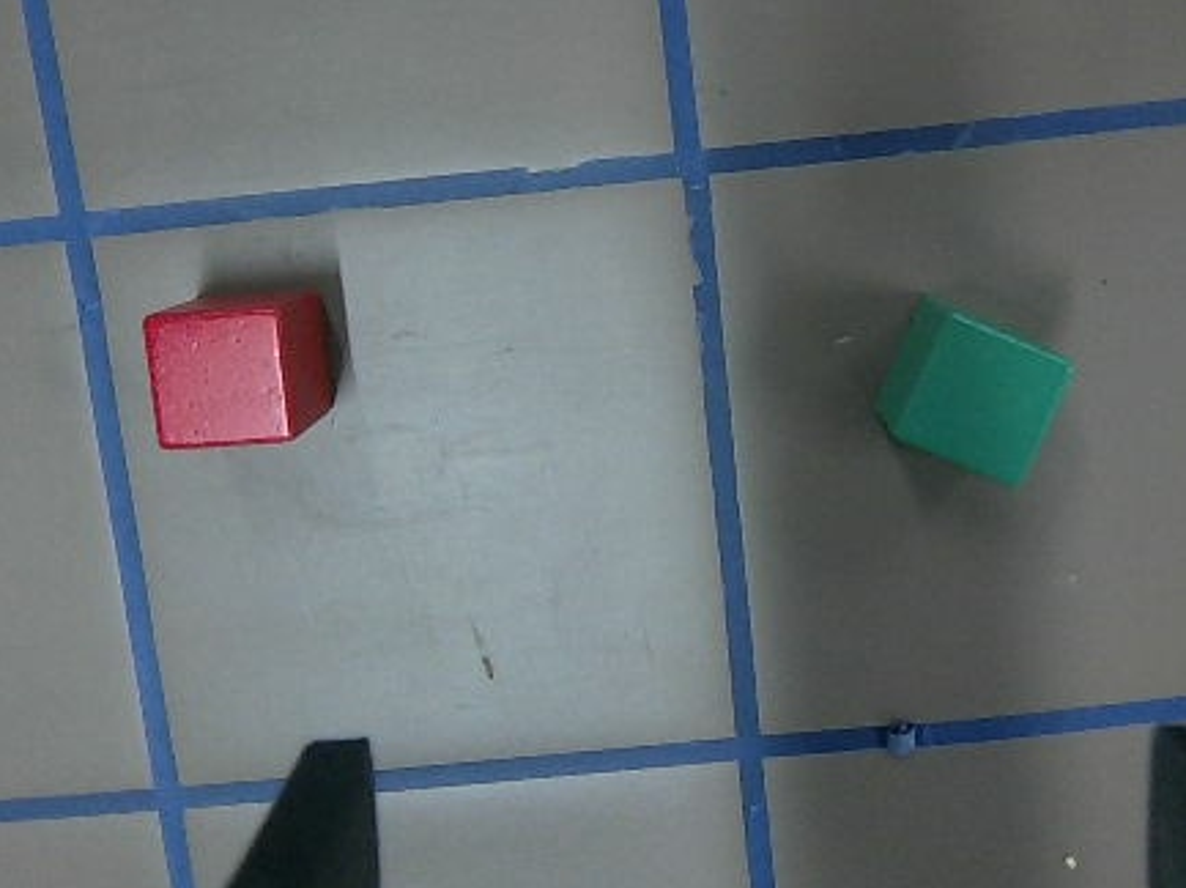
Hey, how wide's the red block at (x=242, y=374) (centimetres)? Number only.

6.5

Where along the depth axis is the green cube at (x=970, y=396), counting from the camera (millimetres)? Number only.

444

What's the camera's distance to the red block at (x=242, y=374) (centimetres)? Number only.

44.7

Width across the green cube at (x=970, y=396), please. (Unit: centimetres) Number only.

5.7

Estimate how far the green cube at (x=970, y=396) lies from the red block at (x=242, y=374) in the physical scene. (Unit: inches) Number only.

10.1

